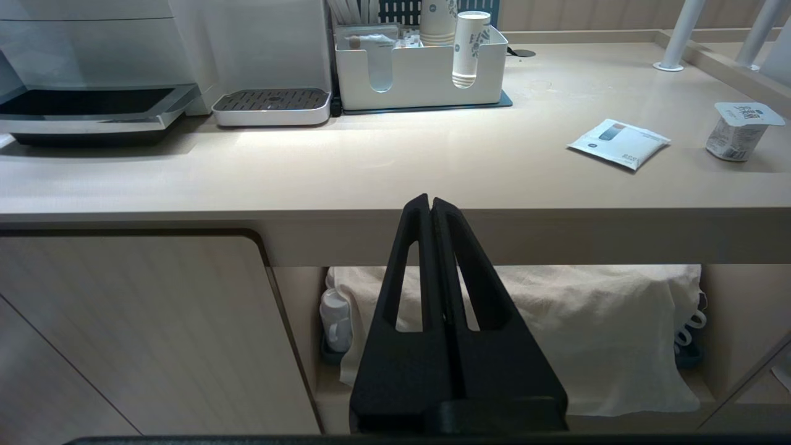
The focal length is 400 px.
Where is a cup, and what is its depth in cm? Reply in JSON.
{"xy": [738, 131], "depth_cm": 51.9}
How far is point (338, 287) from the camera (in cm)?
80.2
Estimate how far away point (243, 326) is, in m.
0.617
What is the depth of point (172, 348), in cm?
66.6
